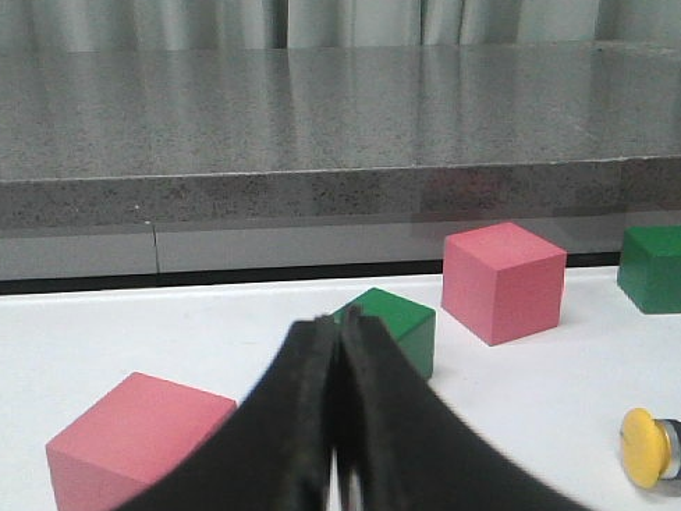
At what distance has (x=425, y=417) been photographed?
0.279 ft

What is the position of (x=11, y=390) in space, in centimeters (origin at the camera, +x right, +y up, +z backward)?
(-20.9, -8.5, -44.4)

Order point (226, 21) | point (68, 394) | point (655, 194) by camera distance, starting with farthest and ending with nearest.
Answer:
point (226, 21), point (655, 194), point (68, 394)

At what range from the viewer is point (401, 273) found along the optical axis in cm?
58.5

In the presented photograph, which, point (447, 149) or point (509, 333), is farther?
point (447, 149)

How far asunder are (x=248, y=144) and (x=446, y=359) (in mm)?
259

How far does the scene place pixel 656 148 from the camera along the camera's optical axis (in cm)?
56.1

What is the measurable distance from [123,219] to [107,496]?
0.274 metres

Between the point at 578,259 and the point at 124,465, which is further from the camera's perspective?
the point at 578,259

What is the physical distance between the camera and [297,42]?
1101 millimetres

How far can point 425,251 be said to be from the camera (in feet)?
1.887

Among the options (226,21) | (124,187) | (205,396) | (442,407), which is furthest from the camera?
(226,21)

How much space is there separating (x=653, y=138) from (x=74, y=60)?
815mm

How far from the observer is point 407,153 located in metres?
0.561

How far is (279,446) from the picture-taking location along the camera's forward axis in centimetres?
7.8

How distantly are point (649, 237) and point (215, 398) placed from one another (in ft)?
1.167

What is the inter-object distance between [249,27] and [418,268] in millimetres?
675

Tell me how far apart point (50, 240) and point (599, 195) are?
0.440 m

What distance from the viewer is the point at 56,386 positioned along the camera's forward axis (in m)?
0.447

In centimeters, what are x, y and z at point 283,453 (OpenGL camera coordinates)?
(-0.6, -2.1, -7.6)

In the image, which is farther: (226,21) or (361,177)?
(226,21)

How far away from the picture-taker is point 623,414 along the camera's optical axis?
0.417 m

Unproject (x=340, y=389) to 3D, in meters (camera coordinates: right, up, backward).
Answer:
(0.000, -0.021, -0.112)
